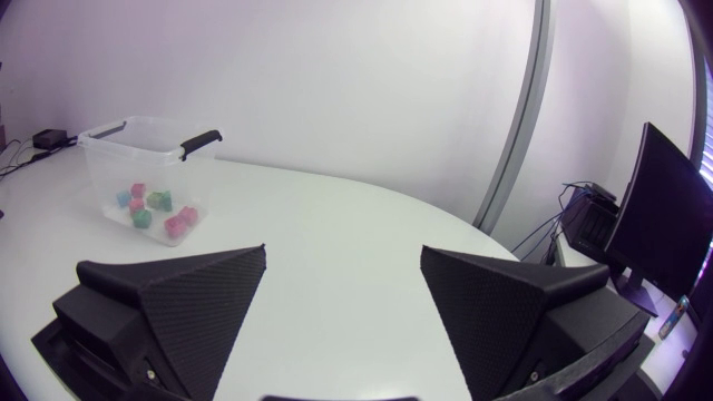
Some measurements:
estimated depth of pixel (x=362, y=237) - 523 millimeters.
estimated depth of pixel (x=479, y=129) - 797 millimeters.
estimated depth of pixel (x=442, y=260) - 85 millimeters.
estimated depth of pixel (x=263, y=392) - 197 millimeters.
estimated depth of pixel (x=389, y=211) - 665 millimeters.
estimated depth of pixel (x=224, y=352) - 63 millimeters.
